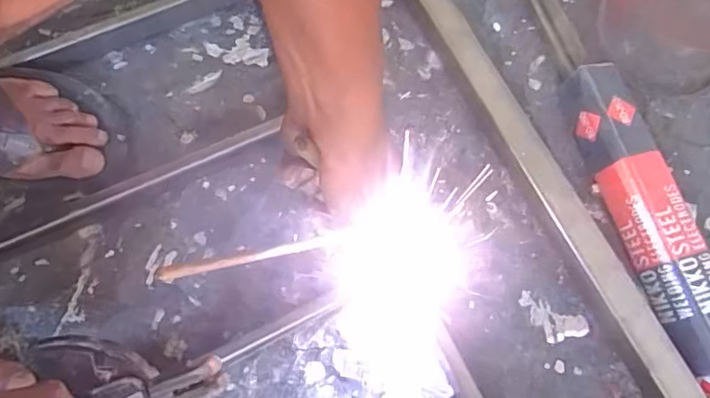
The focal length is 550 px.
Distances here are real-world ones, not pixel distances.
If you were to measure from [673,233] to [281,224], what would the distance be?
1.180ft

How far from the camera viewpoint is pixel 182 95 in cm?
56.2

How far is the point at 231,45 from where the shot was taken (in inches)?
23.48

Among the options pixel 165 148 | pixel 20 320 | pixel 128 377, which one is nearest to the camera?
pixel 128 377

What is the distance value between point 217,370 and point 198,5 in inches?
16.41

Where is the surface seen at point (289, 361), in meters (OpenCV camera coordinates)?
(-0.058, 0.146, 0.489)

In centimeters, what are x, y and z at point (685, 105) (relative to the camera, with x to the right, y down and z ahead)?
(35.2, -10.0, 58.4)

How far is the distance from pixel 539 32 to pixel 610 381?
14.57 inches

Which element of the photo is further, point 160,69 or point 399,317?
point 160,69

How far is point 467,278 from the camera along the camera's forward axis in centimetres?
51.6

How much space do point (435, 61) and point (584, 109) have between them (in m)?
0.162

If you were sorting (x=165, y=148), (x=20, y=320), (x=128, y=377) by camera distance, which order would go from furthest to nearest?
1. (x=165, y=148)
2. (x=20, y=320)
3. (x=128, y=377)

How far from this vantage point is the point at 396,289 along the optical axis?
20.09 inches

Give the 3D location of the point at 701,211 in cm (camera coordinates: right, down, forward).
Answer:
(34.6, 1.2, 54.6)

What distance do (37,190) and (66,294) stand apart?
116mm

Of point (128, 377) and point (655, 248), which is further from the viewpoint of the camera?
point (655, 248)

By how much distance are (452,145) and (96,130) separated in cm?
35.3

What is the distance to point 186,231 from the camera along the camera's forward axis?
52.1 cm

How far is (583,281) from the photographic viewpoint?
519 millimetres

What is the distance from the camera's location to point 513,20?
2.008 ft

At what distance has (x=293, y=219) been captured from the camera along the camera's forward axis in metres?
0.529

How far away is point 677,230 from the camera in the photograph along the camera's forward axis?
0.495 meters

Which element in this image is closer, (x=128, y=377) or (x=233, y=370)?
(x=128, y=377)
